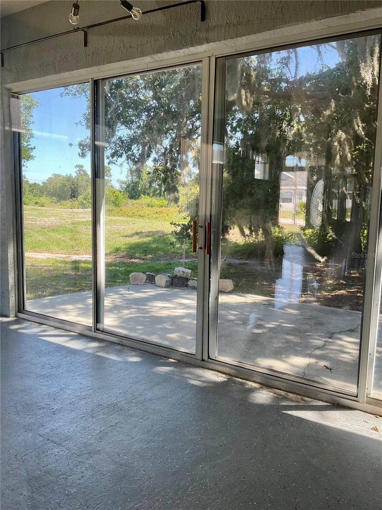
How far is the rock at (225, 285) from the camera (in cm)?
683.1
